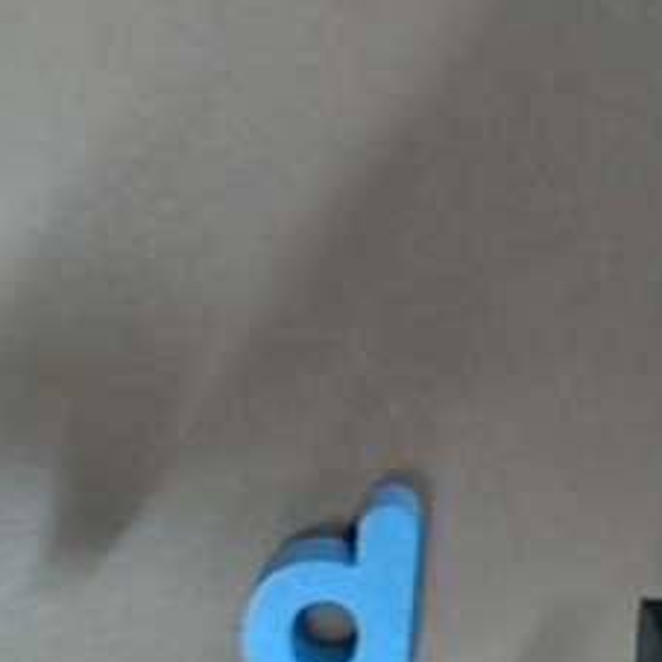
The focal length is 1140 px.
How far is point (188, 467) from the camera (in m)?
0.172
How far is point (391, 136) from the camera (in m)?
0.165
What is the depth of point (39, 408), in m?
0.171
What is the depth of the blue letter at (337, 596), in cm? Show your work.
Real size ≈ 2.3 cm
Endpoints: (255, 591), (413, 601)
Size in the image = √((413 - 255)² + (601 - 591)²) = 158 px
Depth = focal length · real size / size in the image = 1140 · 2.3 / 158 = 16.6 cm
